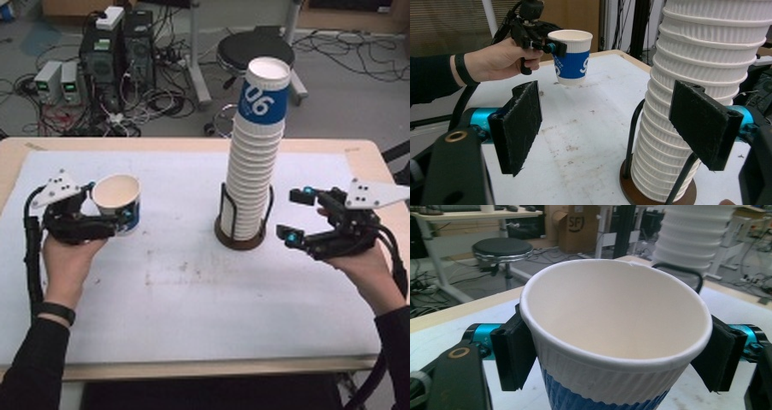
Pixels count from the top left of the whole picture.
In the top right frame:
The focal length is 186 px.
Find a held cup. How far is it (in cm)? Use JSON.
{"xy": [573, 57], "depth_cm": 33.1}
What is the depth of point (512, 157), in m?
0.07
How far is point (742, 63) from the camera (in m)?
0.14
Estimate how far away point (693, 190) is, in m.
0.26
